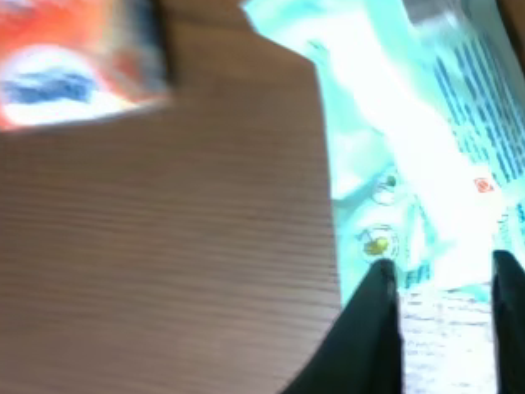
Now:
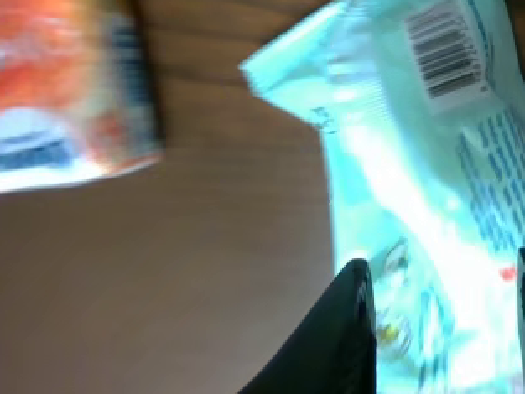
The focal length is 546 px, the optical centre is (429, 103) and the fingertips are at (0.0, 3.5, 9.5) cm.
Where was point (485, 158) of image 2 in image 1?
[461, 79]
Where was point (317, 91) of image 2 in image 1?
[310, 26]
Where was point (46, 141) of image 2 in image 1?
[68, 76]
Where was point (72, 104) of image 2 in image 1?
[91, 43]
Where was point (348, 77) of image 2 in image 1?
[337, 12]
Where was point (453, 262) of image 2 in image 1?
[437, 179]
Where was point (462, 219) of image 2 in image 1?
[441, 136]
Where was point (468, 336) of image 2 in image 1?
[449, 244]
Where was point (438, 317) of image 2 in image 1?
[423, 228]
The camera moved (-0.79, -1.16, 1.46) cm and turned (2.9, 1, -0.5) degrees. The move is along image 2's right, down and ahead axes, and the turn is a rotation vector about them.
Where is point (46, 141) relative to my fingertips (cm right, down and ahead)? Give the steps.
Same point in image 1: (68, 76)
Lens distortion: small
Without the rotation = (68, 76) rotated by (-2.9, -1, 0.5) degrees = (55, 100)
Parallax in y = 100 - 141 = -41 px
Pixels from centre = 100 - 103 = -3 px
Depth = (focal length * move down - pixels from centre * move ahead) / parallax = (546 * (-1.16) - (-3) * 1.46) / (-41) = (-633.36 - (-4.38)) / (-41) = -628.98 / (-41) = 15.3 cm
Right of the camera ≈ -10.9 cm
Down from the camera ≈ 1.1 cm
From the fingertips = (right, down, depth) - fingertips = (-10.9, 1.1, 15.3) - (0.0, 3.5, 9.5) = (-10.9, -2.4, 5.8) cm
If I closed now, would that point be between the fingertips? no
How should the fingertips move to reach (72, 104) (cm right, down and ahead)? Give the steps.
Same point in image 1: (91, 43)
Lens distortion: small
Without the rotation = (91, 43) rotated by (-2.9, -1, 0.5) degrees = (80, 67)
Parallax in y = 67 - 104 = -37 px
Pixels from centre = 67 - 103 = -36 px
Depth = (focal length * move down - pixels from centre * move ahead) / parallax = (546 * (-1.16) - (-36) * 1.46) / (-37) = (-633.36 - (-52.56)) / (-37) = -580.8 / (-37) = 15.7 cm
Right of the camera = (x - centre x) * depth / focal length = (72 - 429) * 15.7 / 546 = -10.3 cm
Down from the camera = (y - centre y) * depth / focal length = (104 - 103) * 15.7 / 546 = 0.0 cm
From the fingertips = (right, down, depth) - fingertips = (-10.3, 0.0, 15.7) - (0.0, 3.5, 9.5) = (-10.3, -3.5, 6.2) cm
If I closed now, would that point be between the fingertips? no
